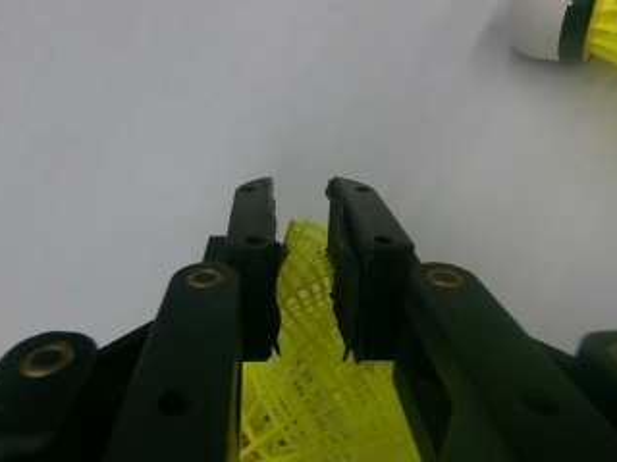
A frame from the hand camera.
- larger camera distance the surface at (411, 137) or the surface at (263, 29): surface at (263, 29)
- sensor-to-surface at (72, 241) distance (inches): 6.5
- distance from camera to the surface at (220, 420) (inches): 1.9
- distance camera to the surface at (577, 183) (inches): 5.0
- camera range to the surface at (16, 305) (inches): 6.4
